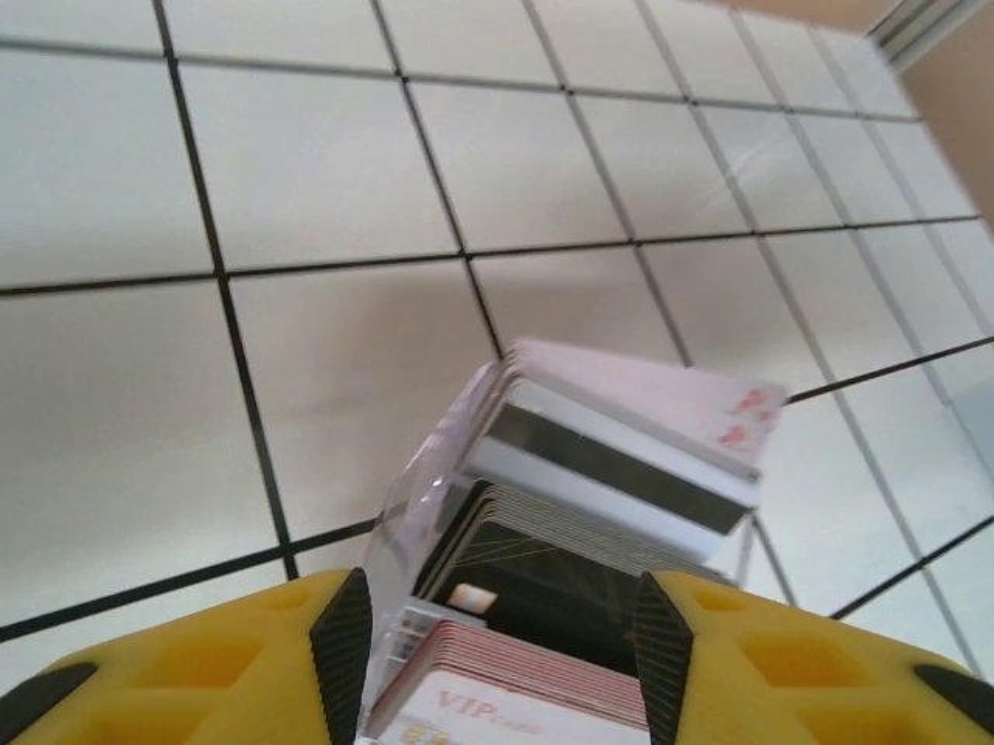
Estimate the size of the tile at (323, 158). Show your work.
Real size: about 9.3 cm
Edges: (204, 168), (421, 151)
Size in the image = sqrt((421 - 204)^2 + (168 - 151)^2) = 218 px
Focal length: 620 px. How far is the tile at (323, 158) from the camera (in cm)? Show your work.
Depth = focal length * real size / size in the image = 620 * 9.3 / 218 = 26.4 cm
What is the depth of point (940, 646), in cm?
30.0
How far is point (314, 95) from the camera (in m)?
0.267
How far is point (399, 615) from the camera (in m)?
0.157
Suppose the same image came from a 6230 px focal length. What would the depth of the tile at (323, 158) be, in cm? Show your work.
Depth = focal length * real size / size in the image = 6230 * 9.3 / 218 = 265.8 cm
